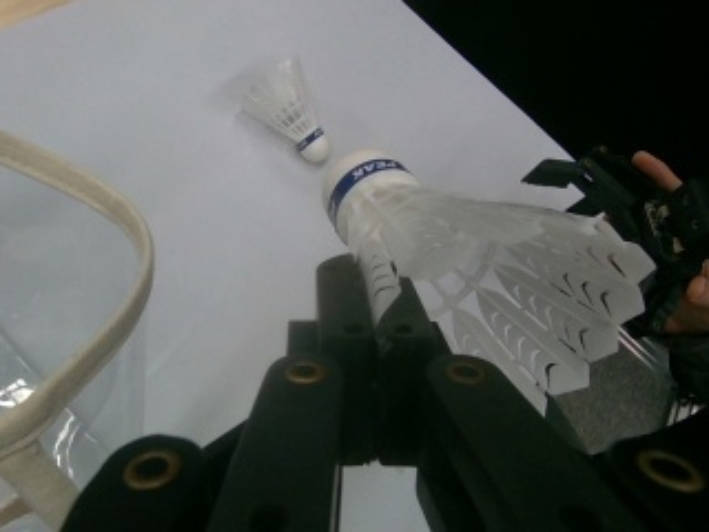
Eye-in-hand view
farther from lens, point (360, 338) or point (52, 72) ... Point (52, 72).
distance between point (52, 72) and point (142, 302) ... 30 centimetres.
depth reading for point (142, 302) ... 14 centimetres.
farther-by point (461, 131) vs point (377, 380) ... 42 centimetres.
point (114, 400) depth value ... 28 centimetres.
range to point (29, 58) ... 34 centimetres.
